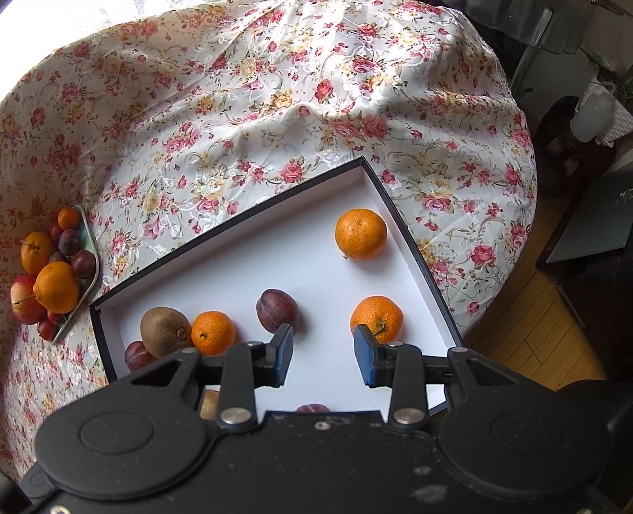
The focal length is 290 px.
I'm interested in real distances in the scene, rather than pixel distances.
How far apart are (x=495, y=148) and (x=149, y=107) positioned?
455 mm

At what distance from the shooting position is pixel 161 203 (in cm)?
30.2

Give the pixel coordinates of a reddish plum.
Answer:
[312,409]

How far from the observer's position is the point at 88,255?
28.4cm

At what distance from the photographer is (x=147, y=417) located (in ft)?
0.159

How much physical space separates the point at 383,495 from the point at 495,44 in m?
0.711

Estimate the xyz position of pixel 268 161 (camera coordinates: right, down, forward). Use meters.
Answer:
(-0.058, -0.102, 0.291)

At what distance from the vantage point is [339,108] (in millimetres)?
252

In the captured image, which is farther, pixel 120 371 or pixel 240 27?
pixel 240 27

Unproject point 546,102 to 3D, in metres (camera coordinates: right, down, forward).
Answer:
(0.536, -0.378, 0.485)

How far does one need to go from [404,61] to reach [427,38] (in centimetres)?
5.9

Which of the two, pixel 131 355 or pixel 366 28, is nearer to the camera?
pixel 131 355

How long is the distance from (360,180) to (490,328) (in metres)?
0.541

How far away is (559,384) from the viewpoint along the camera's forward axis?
0.543 m

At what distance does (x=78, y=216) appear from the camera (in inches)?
12.43

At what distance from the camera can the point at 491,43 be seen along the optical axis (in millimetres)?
424

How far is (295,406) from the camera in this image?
242mm

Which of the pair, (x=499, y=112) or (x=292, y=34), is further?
(x=292, y=34)
